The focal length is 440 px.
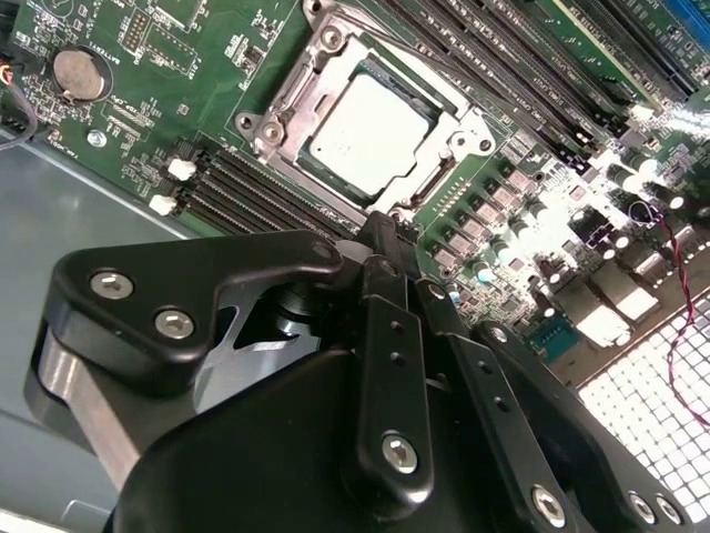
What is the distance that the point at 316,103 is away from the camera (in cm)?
18.6

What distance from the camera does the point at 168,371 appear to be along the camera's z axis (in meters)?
0.068

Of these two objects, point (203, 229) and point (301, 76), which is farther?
point (203, 229)

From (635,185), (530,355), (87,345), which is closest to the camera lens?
(87,345)

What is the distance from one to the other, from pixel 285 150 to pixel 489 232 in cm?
10.9

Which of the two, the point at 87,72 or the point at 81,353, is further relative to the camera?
the point at 87,72

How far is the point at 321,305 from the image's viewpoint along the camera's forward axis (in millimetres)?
113

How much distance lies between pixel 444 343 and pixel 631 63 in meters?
0.159

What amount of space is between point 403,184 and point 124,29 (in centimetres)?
13.4

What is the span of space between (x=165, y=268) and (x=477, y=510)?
68mm

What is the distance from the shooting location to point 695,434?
0.176 metres

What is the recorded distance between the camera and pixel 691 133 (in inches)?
7.83

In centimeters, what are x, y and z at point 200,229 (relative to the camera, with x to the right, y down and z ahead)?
(-7.8, -1.8, 22.2)

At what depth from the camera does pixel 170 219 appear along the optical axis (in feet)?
0.715

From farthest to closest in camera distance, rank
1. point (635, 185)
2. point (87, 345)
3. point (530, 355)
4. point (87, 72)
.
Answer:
point (635, 185)
point (87, 72)
point (530, 355)
point (87, 345)

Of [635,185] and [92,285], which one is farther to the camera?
[635,185]

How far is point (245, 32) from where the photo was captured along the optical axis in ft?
0.586

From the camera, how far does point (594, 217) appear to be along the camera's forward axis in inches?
8.58

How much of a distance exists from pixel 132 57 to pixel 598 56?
7.30 inches

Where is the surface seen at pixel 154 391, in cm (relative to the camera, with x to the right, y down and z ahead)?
(-3.2, 2.0, 7.0)

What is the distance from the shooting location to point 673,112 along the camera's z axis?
194 millimetres

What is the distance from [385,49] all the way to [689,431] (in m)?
0.200

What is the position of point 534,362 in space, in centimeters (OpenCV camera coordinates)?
(4.6, 2.5, 11.2)
